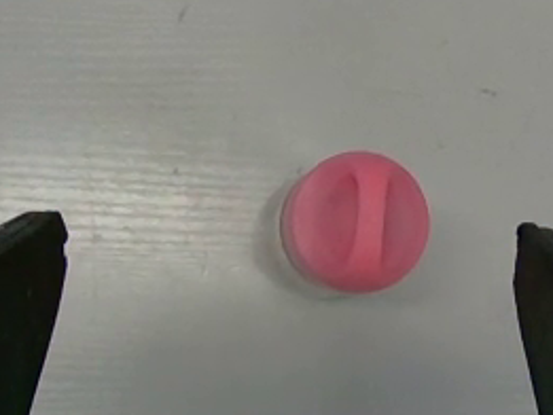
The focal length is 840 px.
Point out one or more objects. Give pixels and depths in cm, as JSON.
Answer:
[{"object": "pink bottle", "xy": [357, 223], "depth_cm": 23.3}]

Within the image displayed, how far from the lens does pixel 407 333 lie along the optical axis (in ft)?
1.189

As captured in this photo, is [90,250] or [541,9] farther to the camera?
[541,9]

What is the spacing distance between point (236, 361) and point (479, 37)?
0.181 m

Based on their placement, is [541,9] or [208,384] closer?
[208,384]

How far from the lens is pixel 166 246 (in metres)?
0.357

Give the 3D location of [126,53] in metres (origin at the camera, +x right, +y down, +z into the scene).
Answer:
(-0.065, -0.067, 0.362)

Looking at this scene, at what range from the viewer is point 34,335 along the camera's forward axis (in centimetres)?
14.1

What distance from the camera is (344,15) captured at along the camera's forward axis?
371 mm

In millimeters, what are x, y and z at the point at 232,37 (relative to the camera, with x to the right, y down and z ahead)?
(-19, -76, 366)

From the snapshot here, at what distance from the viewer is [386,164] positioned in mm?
239

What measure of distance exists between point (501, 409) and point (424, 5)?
183mm

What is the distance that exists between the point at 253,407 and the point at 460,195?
128 millimetres

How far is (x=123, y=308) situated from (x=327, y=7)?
15.8 cm

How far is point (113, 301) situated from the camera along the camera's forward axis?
354 mm

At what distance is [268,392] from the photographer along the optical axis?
356 millimetres

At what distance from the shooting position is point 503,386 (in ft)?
1.194
